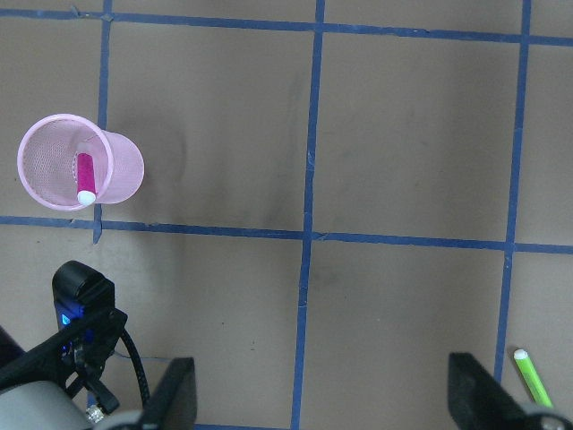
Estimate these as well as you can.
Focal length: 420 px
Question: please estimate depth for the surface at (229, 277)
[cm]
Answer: 49 cm

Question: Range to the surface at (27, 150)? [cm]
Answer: 39 cm

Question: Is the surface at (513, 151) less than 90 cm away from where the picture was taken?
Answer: Yep

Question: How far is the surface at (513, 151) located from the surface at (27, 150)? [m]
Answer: 0.52 m

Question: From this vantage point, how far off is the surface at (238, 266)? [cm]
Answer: 49 cm

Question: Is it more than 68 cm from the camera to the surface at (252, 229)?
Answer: Nope

